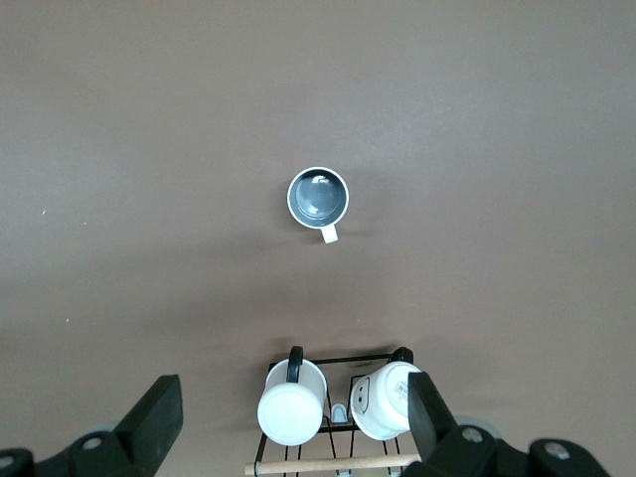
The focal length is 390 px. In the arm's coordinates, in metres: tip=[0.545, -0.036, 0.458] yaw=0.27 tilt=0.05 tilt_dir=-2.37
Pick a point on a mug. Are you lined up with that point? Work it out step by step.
Mug: pixel (381, 393)
Going straight down, the gripper lands at: (322, 237)
Offset right in the picture ≈ 0.078 m
Offset up in the picture ≈ -0.191 m
Picture right, in the arm's axes = (cos(yaw), sin(yaw)) = (cos(0.27), sin(0.27)) = (0.964, 0.267)
Picture up, in the arm's axes = (-sin(yaw), cos(yaw)) = (-0.267, 0.964)
Move = offset right × picture right + offset up × picture up = 0.078 × (0.964, 0.267) + (-0.191) × (-0.267, 0.964) = (0.126, -0.163) m
Target = tip + move = (0.545, -0.036) + (0.126, -0.163) = (0.671, -0.199) m
Distance to move = √(0.126² + (-0.163)²) = 0.206 m
Lined up (within 0.02 m)? 0.206 ≥ 0.02, so no
